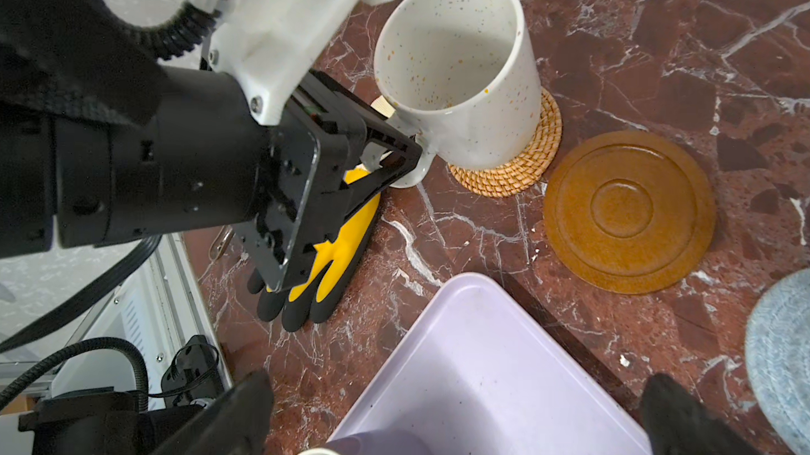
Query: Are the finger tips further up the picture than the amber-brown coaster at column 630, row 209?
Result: no
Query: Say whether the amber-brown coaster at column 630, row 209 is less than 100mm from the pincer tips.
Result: no
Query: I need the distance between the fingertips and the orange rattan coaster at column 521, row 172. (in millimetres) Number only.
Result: 231
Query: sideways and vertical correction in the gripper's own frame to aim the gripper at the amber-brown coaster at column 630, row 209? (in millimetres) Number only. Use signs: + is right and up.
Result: 129, -52
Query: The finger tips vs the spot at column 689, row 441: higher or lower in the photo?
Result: higher
